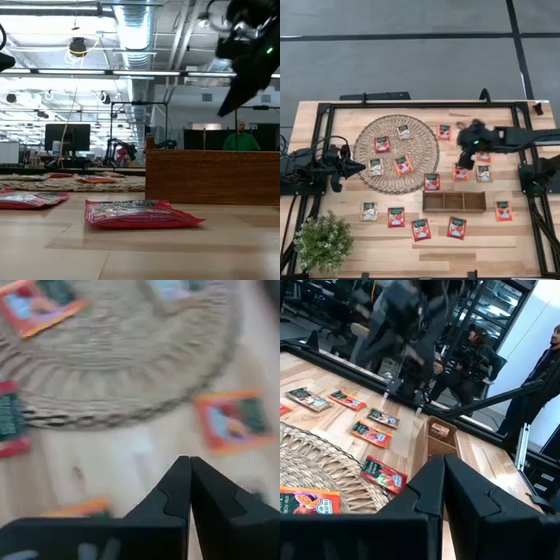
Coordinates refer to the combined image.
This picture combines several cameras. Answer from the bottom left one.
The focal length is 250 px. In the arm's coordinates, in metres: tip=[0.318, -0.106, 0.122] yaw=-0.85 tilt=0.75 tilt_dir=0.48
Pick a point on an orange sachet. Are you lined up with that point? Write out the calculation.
Orange sachet: pixel (233, 421)
Where the gripper would land if lowered vertically: (144, 491)
Error right in the image ≈ 0.096 m
Error up in the image ≈ 0.076 m
Image right, in the arm's axes = (cos(yaw), sin(yaw)) = (cos(-0.85), sin(-0.85)) = (0.660, -0.751)
Image up, in the arm's axes = (-sin(yaw), cos(yaw)) = (0.751, 0.660)
Move = error right × image right + error up × image up = 0.096 × (0.660, -0.751) + 0.076 × (0.751, 0.660) = (0.120, -0.022) m
Goal = tip + move = (0.318, -0.106) + (0.120, -0.022) = (0.438, -0.128) m
Distance to move = √(0.120² + (-0.022)²) = 0.122 m
Lined up (within 0.02 m)? 0.122 ≥ 0.02, so no
